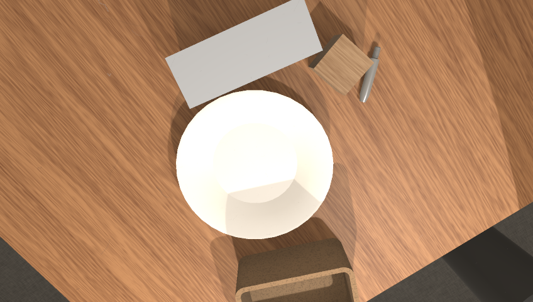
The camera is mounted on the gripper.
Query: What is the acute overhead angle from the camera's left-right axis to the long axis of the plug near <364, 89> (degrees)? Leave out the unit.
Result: 78
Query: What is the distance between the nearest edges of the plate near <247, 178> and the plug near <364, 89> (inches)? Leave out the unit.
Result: 1.8
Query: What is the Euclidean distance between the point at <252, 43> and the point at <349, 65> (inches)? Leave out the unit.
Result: 3.4
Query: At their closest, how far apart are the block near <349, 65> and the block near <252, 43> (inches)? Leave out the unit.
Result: 0.3
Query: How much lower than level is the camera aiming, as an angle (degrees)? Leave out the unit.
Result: 74
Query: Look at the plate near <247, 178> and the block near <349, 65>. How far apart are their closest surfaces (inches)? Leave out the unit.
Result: 1.2
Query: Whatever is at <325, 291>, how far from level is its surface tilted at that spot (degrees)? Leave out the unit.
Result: 0
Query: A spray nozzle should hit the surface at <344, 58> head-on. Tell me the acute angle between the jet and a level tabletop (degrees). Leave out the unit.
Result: 90
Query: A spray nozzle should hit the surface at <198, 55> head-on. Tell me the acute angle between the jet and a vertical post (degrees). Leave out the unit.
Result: 0
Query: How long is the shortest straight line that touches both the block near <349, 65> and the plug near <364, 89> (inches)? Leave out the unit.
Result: 0.2
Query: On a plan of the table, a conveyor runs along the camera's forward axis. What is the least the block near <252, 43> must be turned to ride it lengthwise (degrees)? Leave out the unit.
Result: 70
